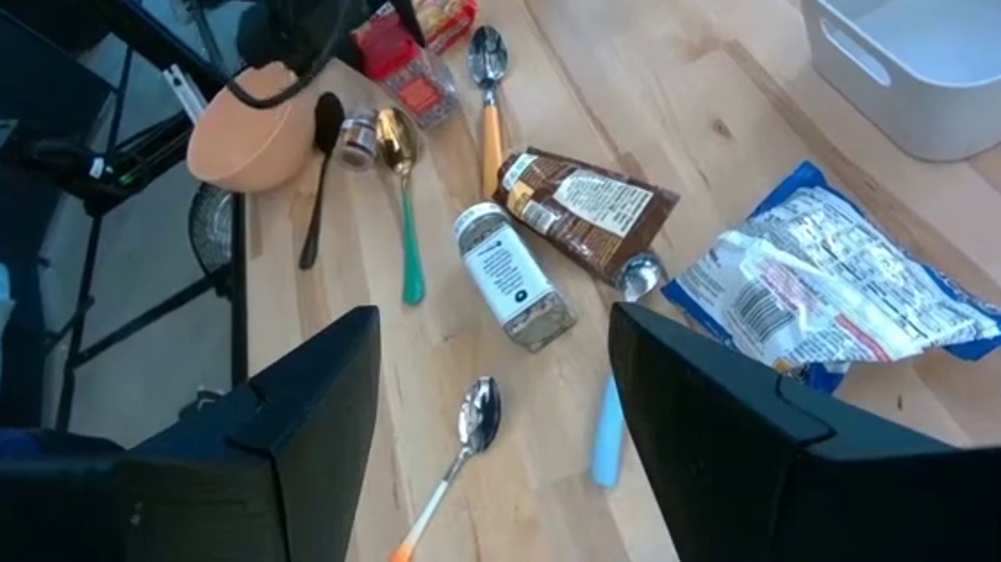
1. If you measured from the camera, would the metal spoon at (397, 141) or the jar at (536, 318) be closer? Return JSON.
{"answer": "jar"}
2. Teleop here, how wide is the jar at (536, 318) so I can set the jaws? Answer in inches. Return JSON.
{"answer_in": 1.7}
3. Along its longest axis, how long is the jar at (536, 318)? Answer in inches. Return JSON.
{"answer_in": 4.4}
